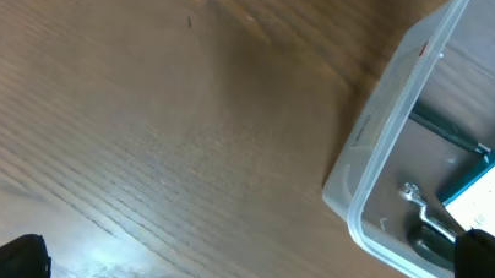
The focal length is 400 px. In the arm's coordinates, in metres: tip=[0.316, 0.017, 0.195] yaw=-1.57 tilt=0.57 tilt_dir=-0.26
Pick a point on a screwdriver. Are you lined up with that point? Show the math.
Screwdriver: at (424, 115)
Where the gripper would land: (217, 178)
Gap right in the image ≈ 0.165 m
Gap up in the image ≈ 0.051 m
Image right, in the arm's axes = (cos(yaw), sin(yaw)) = (cos(-1.57), sin(-1.57)) = (0.001, -1.000)
Image up, in the arm's axes = (-sin(yaw), cos(yaw)) = (1.000, 0.001)
Move = gap right × image right + gap up × image up = 0.165 × (0.001, -1.000) + 0.051 × (1.000, 0.001) = (0.051, -0.165) m
Goal = tip + move = (0.316, 0.017) + (0.051, -0.165) = (0.367, -0.148) m
Distance to move = √(0.051² + (-0.165)²) = 0.173 m
Lined up (within 0.02 m)? 0.173 ≥ 0.02, so no
